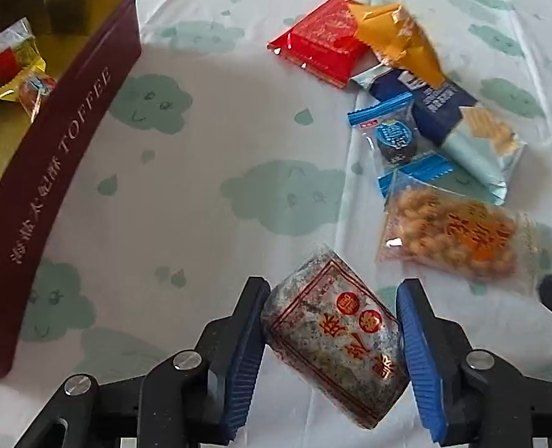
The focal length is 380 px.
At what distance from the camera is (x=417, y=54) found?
21.8 cm

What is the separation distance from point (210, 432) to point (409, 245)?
0.13 meters

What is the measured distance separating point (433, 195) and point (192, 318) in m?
0.13

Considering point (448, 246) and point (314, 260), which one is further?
point (448, 246)

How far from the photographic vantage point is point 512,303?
0.593 feet

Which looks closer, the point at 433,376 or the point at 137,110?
the point at 433,376

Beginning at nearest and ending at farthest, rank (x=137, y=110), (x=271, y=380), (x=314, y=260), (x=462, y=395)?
1. (x=462, y=395)
2. (x=314, y=260)
3. (x=271, y=380)
4. (x=137, y=110)

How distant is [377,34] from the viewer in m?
0.22

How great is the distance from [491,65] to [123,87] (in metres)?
0.30

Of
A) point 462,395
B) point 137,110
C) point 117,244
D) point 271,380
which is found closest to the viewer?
point 462,395

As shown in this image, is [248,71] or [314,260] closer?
[314,260]

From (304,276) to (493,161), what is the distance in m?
0.16

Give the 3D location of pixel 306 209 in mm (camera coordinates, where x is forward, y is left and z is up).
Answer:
(197, -16, 7)

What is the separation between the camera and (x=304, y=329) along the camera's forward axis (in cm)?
10.9

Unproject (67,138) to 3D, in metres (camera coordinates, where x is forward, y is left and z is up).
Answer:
(0.175, 0.112, 0.042)

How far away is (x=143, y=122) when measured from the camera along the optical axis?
8.34 inches

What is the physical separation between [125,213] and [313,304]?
120 mm

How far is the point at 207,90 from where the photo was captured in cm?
22.8

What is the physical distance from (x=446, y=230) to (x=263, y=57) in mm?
168

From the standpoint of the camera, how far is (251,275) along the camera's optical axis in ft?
0.59

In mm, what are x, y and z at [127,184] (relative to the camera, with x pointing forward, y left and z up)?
(193, 81, 20)

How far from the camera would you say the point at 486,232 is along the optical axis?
178 mm

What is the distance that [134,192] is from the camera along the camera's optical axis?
0.630 feet
